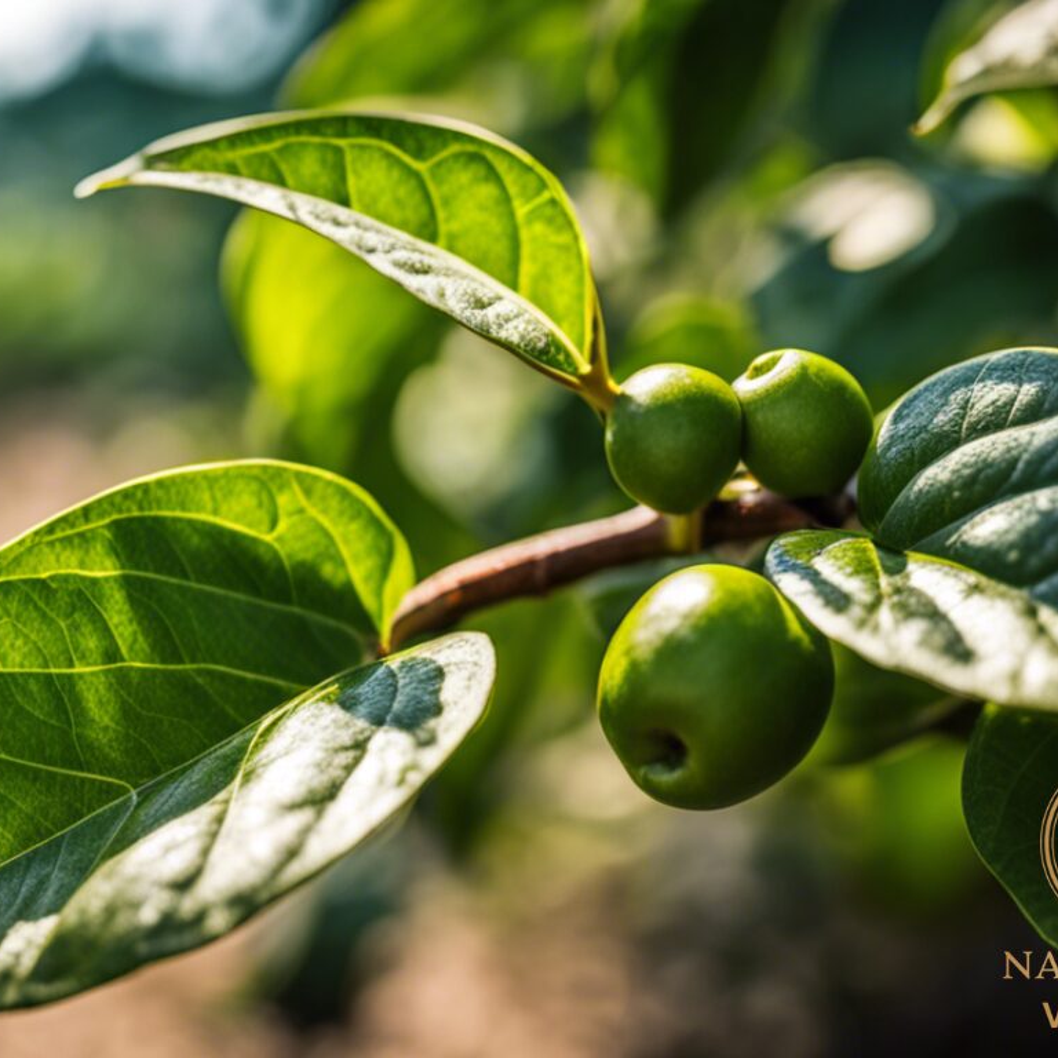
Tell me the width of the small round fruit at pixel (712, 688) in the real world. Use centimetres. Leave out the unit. 1.7
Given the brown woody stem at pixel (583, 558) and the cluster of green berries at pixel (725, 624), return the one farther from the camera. brown woody stem
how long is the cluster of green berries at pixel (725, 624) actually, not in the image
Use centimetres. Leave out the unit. 3.2
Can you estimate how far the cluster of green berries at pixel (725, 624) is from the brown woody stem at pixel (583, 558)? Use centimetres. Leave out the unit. 2.8
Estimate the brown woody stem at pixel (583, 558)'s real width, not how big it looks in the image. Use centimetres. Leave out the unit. 0.4
